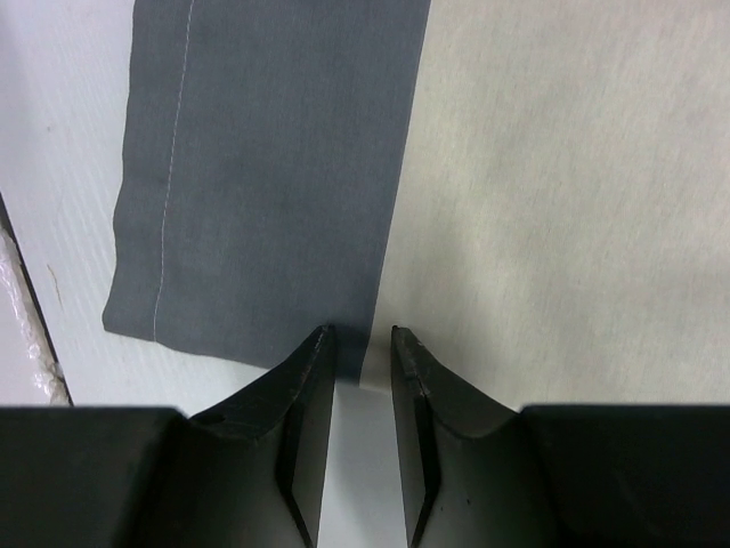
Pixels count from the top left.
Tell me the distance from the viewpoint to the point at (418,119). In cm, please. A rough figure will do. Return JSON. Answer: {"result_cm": 13}
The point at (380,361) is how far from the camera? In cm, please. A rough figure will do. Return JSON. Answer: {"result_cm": 15}
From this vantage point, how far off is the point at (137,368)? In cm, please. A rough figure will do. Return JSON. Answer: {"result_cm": 16}
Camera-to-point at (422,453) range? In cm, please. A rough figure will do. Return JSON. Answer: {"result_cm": 7}
